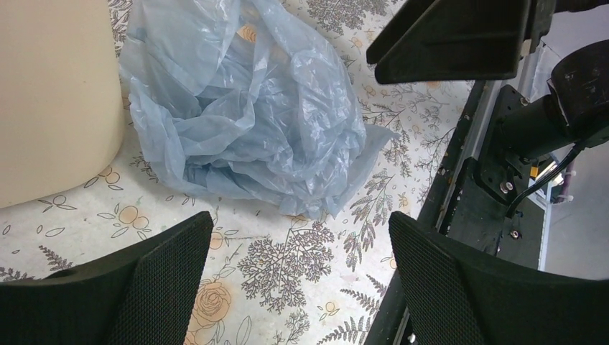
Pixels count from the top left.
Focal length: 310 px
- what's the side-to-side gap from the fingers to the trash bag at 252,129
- 3.0cm left
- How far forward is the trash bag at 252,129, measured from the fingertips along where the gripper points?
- About 5.8cm
